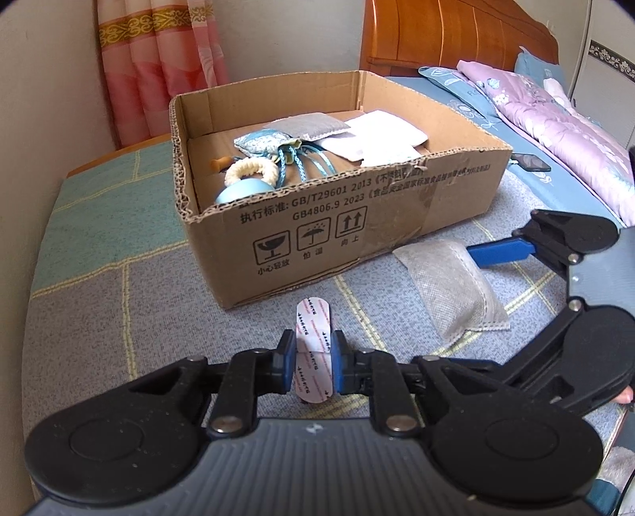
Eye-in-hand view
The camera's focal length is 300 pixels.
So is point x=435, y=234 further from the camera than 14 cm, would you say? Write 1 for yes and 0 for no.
1

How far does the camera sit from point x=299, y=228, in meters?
0.154

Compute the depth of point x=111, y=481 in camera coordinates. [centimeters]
3.3

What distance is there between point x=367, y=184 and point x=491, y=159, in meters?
0.118

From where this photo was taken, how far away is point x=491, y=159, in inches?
7.5

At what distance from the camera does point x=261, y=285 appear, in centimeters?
17.5

